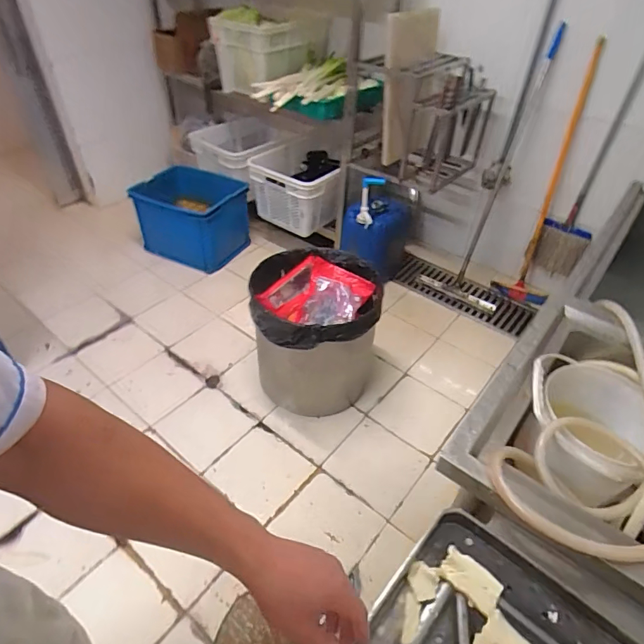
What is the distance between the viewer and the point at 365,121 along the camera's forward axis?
2041 millimetres

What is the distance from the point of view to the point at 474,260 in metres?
2.396

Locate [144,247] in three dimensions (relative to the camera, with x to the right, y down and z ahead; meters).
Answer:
(-0.941, -0.395, 2.296)

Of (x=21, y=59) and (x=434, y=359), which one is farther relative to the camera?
(x=21, y=59)

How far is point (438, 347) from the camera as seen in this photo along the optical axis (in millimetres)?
1994

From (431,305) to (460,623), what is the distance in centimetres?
174.2

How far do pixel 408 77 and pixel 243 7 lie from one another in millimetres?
691

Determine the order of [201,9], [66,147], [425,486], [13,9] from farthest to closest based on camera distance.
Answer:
1. [66,147]
2. [13,9]
3. [201,9]
4. [425,486]

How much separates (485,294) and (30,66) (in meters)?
2.604

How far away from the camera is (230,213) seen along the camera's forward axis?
2276mm

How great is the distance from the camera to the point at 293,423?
1.666 meters

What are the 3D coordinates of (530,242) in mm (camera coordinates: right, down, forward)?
(1047, -397, 2217)

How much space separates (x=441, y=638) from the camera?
0.588 m

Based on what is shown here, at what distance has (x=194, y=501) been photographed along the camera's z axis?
422 millimetres

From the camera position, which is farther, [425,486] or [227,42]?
[227,42]

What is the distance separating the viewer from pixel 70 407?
1.293 ft

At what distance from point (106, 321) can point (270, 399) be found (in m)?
0.903

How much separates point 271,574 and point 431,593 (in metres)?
0.323

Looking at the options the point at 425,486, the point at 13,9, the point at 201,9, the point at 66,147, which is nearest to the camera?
the point at 425,486

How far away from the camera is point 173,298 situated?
2.168 m

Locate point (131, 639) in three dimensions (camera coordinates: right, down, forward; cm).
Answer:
(-50.8, 84.5, 114.5)

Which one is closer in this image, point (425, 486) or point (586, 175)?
point (425, 486)

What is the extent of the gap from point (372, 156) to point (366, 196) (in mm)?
177
